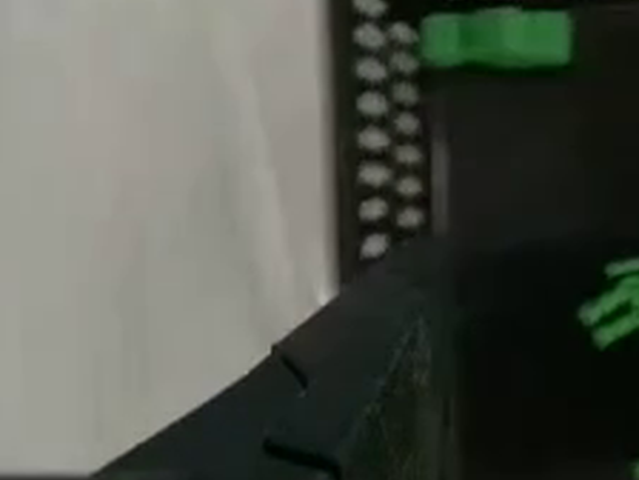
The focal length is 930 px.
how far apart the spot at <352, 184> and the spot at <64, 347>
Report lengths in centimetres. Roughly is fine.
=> approx 9 centimetres
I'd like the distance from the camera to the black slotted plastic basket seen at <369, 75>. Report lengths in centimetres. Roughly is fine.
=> Looks like 18 centimetres.
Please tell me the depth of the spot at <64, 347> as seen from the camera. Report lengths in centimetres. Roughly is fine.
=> Its depth is about 23 centimetres.
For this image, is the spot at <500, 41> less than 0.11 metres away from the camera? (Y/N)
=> N
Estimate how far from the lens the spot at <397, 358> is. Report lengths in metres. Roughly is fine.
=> Approximately 0.08 metres.
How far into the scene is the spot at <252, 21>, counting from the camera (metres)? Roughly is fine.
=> Depth: 0.23 metres.
